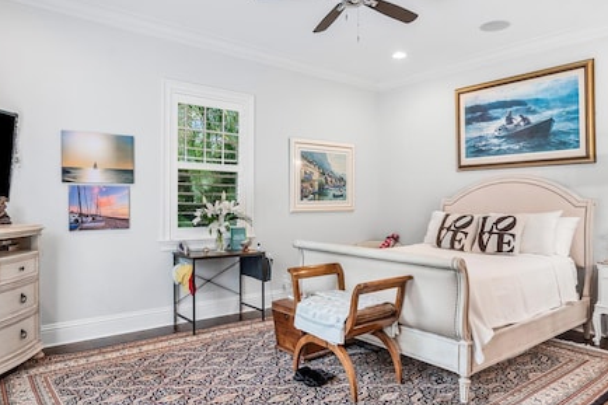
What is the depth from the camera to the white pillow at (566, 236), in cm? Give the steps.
Edges: (570, 216), (558, 255)
Actual size parallel to the image plane ~ 37.4 cm
Apparent size = sqrt((570 - 558)**2 + (255 - 216)**2) = 41 px
Focal length ~ 440 px
Depth = focal length * actual size / apparent size = 440 * 37.4 / 41 = 401.4 cm
